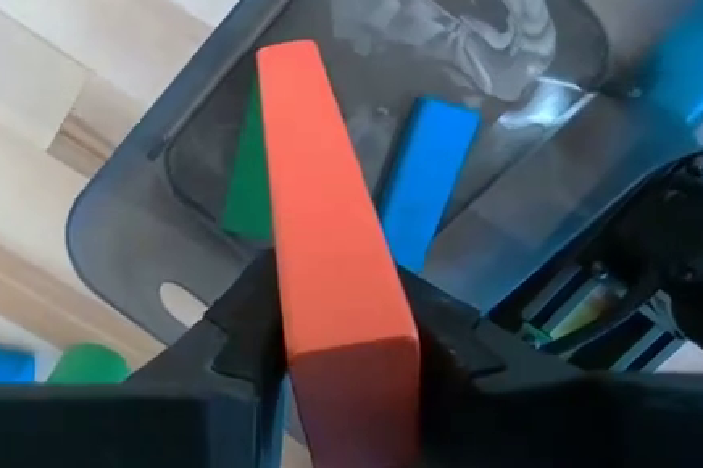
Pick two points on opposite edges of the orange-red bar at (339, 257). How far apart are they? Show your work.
Physical size ≈ 1.7 cm
Opposite edges: (276, 265), (389, 251)
Apparent size = √((389 − 276)² + (265 − 251)²) = 114 px
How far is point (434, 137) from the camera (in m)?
0.211
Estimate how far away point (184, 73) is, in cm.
22.2
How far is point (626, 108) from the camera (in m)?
0.215
